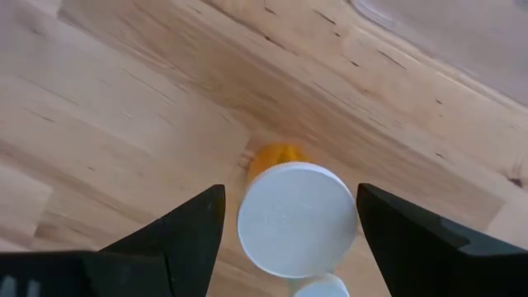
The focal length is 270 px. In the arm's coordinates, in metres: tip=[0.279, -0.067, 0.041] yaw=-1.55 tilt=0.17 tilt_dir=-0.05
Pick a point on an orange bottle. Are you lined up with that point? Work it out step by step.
Orange bottle: at (296, 216)
Going straight down, the gripper lands at: (295, 193)
Offset right in the image ≈ -0.001 m
Offset up in the image ≈ -0.004 m
Image right, in the arm's axes = (cos(yaw), sin(yaw)) = (cos(-1.55), sin(-1.55)) = (0.021, -1.000)
Image up, in the arm's axes = (-sin(yaw), cos(yaw)) = (1.000, 0.021)
Move = offset right × image right + offset up × image up = -0.001 × (0.021, -1.000) + (-0.004) × (1.000, 0.021) = (-0.004, 0.001) m
New position = tip + move = (0.279, -0.067) + (-0.004, 0.001) = (0.275, -0.066) m
Distance to move = √((-0.004)² + 0.001²) = 0.004 m
Lined up (within 0.02 m)? 0.004 < 0.02, so yes
